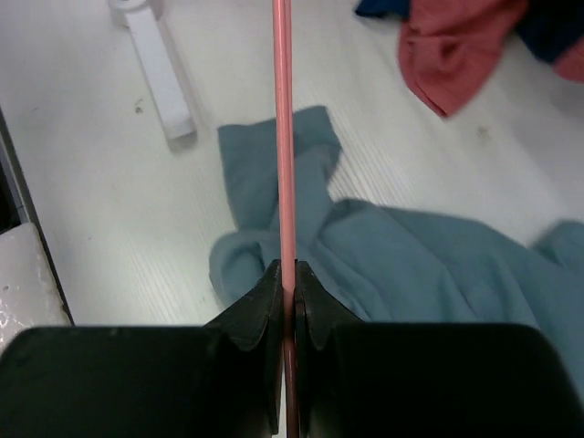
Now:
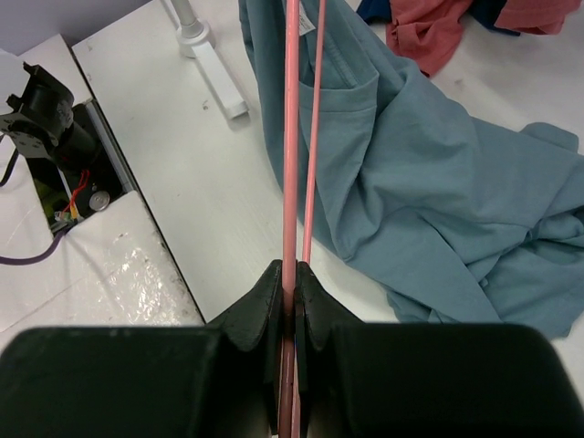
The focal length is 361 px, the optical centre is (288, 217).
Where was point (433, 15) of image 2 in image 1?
[469, 28]
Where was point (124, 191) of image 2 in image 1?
[16, 221]
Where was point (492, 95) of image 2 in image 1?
[523, 158]
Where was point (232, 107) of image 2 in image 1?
[173, 124]
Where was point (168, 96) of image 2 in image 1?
[89, 82]
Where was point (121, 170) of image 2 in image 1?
[14, 187]
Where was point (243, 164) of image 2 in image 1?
[181, 207]
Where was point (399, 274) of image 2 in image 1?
hidden
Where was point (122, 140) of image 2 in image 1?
[19, 140]
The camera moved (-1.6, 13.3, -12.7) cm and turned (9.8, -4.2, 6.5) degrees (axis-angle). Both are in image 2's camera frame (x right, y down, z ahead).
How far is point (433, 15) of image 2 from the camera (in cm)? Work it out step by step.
Same point in image 1: (469, 28)
Lens distortion: small
With the camera's turn undone = (469, 28) rotated by (-9.8, 4.2, -6.5) degrees = (469, 76)
Parallax in y = 76 - 15 = 61 px
Pixels from centre = 76 - 217 = -141 px
Depth = (focal length × move down - pixels from centre × move ahead) / parallax = (361 × 13.3 - (-141) × (-12.7)) / 61 = (4801.3 - 1790.7) / 61 = 3010.6 / 61 = 49.4 cm
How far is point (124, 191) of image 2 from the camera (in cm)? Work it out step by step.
Same point in image 1: (16, 221)
Lens distortion: small
With the camera's turn undone = (16, 221) rotated by (-9.8, 4.2, -6.5) degrees = (55, 310)
Parallax in y = 310 - 191 = 119 px
Pixels from centre = 310 - 217 = 93 px
Depth = (focal length × move down - pixels from centre × move ahead) / parallax = (361 × 13.3 - 93 × (-12.7)) / 119 = (4801.3 - (-1181.1)) / 119 = 5982.4 / 119 = 50.3 cm
